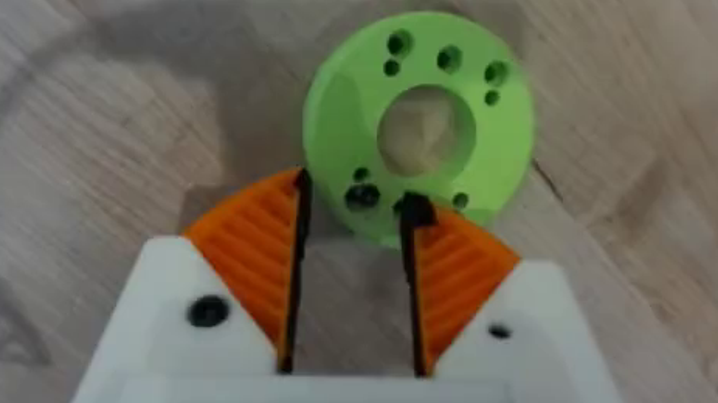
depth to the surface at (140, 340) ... 5.2 inches
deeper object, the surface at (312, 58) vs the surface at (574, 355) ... The surface at (312, 58)
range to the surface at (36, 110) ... 7.6 inches
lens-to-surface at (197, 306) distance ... 5.7 inches
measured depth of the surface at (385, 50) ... 7.6 inches
